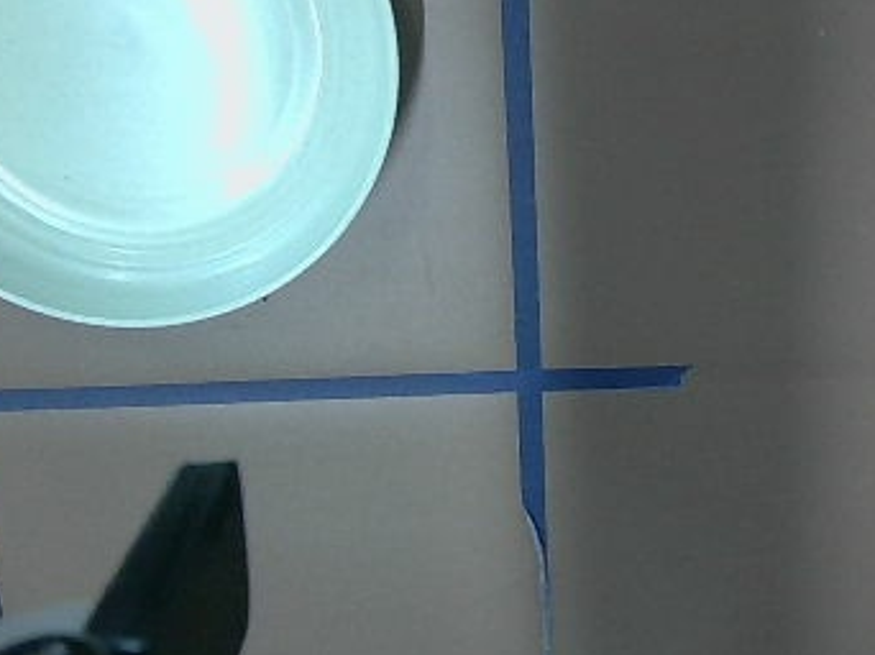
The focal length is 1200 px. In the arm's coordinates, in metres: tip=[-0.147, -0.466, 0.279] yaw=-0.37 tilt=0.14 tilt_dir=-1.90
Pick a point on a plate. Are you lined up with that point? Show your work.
Plate: at (98, 8)
Where the gripper would land: (556, 41)
Gap right in the image ≈ -0.157 m
Gap up in the image ≈ 0.016 m
Image right, in the arm's axes = (cos(yaw), sin(yaw)) = (cos(-0.37), sin(-0.37)) = (0.932, -0.362)
Image up, in the arm's axes = (-sin(yaw), cos(yaw)) = (0.362, 0.932)
Move = gap right × image right + gap up × image up = -0.157 × (0.932, -0.362) + 0.016 × (0.362, 0.932) = (-0.141, 0.072) m
New position = tip + move = (-0.147, -0.466) + (-0.141, 0.072) = (-0.288, -0.394) m
Length of the move = √((-0.141)² + 0.072²) = 0.158 m
Lined up (within 0.02 m)? 0.158 ≥ 0.02, so no
